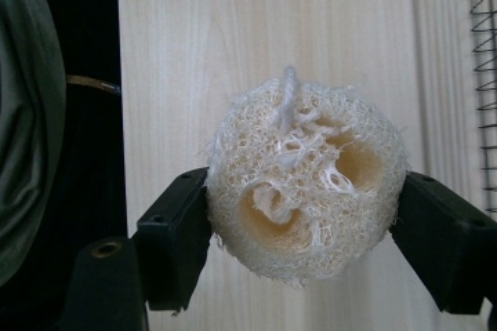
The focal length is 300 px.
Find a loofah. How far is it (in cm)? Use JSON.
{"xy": [308, 156], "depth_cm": 7.5}
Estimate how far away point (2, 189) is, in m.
0.270
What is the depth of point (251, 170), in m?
0.075
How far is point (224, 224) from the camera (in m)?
0.082
